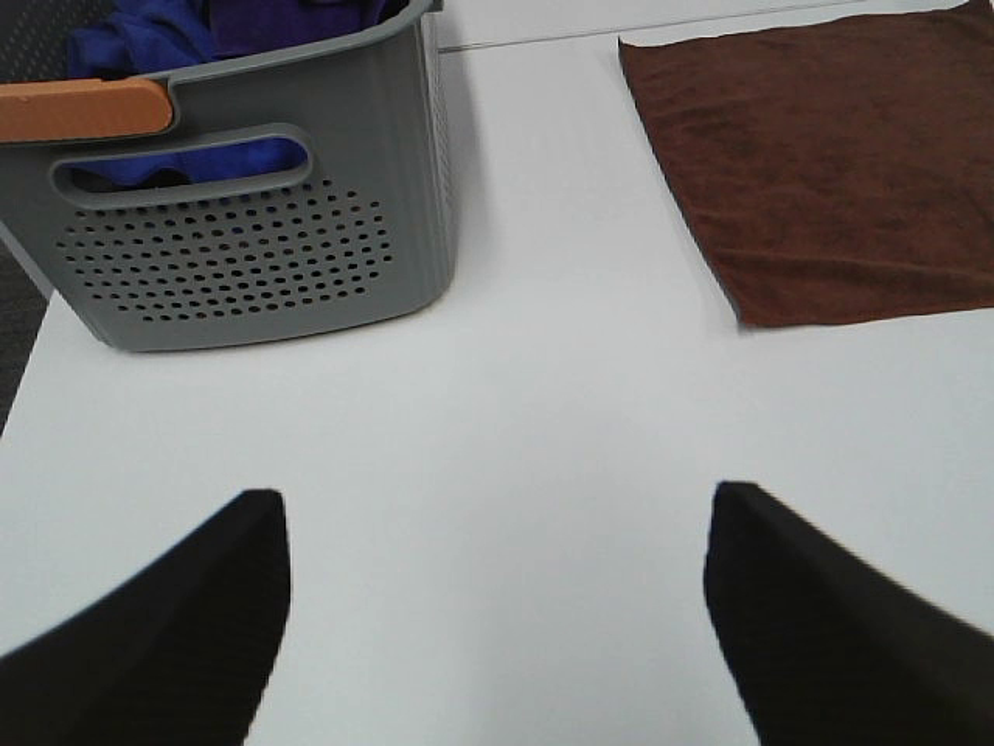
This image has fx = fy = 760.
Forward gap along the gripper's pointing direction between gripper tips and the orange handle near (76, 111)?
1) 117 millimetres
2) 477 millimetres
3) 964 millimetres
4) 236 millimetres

4)

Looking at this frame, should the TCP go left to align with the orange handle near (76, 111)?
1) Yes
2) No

1)

